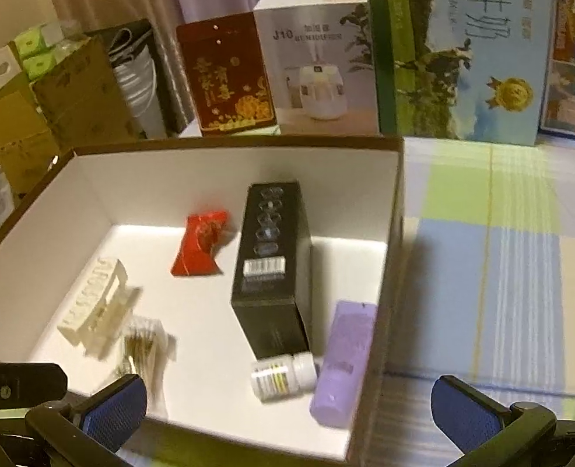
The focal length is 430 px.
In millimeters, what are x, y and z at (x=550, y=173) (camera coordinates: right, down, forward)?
(308, -77, 444)

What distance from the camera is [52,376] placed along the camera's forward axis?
0.166m

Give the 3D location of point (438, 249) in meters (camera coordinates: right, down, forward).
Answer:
(0.142, 0.013, 0.393)

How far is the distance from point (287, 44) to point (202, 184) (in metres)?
0.209

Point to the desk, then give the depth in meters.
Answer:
(552, 278), 0.342 meters

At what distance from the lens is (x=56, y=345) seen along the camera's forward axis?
1.256ft

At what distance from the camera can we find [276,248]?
31.3 cm

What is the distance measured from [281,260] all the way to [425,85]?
309mm

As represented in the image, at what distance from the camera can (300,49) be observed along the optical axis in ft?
1.603

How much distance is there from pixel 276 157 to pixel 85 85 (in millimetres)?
1017

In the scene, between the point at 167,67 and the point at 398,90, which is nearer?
the point at 398,90

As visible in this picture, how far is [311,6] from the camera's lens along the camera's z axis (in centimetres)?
44.5

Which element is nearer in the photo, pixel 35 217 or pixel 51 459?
pixel 51 459

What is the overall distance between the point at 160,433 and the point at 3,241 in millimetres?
262

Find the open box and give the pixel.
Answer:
(392,243)

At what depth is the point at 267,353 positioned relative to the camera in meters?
0.323

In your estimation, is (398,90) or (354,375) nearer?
(354,375)

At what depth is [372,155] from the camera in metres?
0.340

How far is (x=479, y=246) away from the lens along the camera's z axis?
386 millimetres
